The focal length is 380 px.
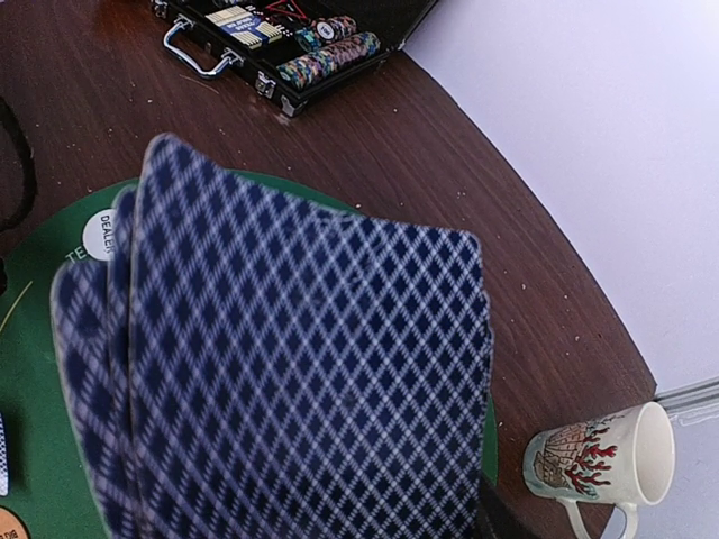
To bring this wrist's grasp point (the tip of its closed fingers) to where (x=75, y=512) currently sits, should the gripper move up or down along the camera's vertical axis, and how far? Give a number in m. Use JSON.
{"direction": "down", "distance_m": 0.117}

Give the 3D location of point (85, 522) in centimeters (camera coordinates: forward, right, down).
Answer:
(17.3, -19.4, 17.8)

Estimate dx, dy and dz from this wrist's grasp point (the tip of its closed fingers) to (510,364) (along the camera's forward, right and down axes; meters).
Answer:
(0.289, 0.156, 0.051)

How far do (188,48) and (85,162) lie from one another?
0.660 feet

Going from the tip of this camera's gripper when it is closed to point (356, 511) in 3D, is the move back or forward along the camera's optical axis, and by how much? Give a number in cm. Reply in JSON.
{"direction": "back", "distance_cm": 3.2}

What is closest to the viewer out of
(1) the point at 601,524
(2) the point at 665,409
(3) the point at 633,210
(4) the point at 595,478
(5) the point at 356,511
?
(5) the point at 356,511

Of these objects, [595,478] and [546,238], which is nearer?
[595,478]

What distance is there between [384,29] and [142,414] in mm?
564

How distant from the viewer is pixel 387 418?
2.50 inches

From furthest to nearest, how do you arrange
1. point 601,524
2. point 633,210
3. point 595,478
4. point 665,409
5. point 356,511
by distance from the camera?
point 665,409 → point 633,210 → point 601,524 → point 595,478 → point 356,511

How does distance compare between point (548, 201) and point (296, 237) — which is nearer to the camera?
point (296, 237)

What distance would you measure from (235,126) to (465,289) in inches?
14.31

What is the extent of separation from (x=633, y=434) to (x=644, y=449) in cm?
6.8

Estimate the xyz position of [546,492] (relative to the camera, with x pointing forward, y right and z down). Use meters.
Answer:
(0.302, 0.180, 0.224)

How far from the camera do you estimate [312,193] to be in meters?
0.364

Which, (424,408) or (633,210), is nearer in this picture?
(424,408)

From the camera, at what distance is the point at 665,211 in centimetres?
40.7

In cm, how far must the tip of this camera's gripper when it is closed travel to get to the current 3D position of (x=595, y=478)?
27.8

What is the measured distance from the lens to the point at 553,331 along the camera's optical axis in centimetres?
43.1

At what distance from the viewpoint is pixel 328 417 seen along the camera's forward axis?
0.201 feet

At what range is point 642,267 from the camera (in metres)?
0.463

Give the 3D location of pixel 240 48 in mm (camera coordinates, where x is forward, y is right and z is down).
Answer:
(367, -139, -246)

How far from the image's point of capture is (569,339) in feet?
1.438

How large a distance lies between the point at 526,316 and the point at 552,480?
193 mm

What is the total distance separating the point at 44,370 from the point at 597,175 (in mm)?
652

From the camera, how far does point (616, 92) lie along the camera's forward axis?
1.268 feet

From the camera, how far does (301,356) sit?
0.061 meters
